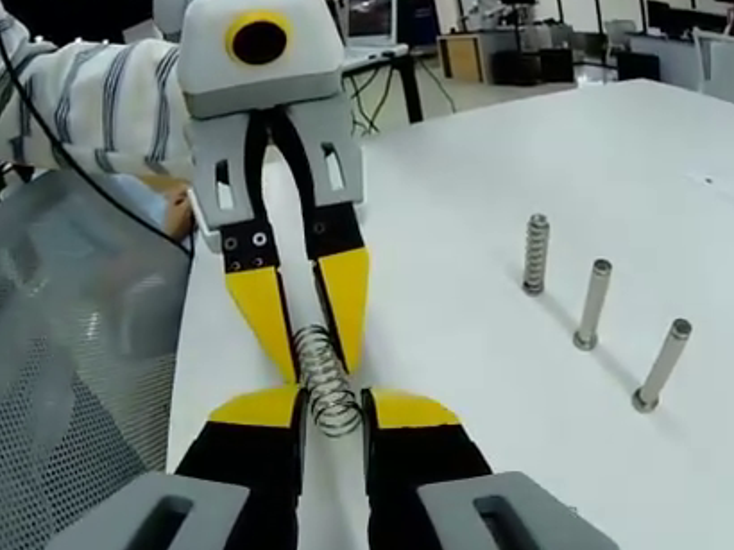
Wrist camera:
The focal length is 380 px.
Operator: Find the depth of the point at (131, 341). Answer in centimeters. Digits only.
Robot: 26.4
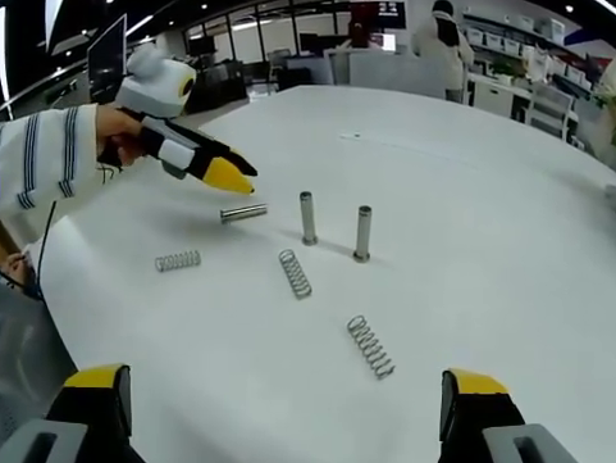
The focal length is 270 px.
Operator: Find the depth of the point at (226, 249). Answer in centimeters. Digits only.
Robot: 29.4
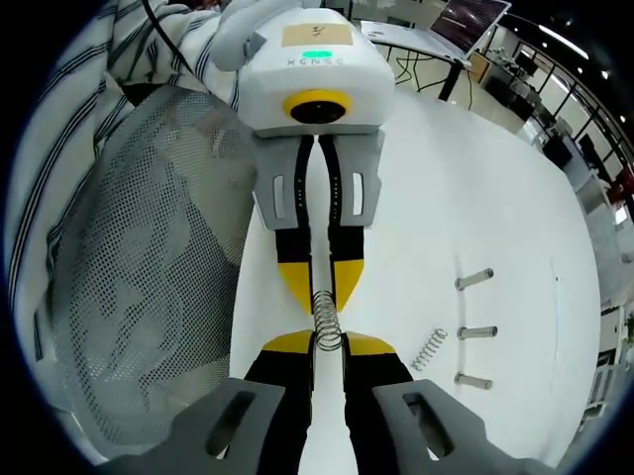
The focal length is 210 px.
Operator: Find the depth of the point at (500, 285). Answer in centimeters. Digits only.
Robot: 22.3
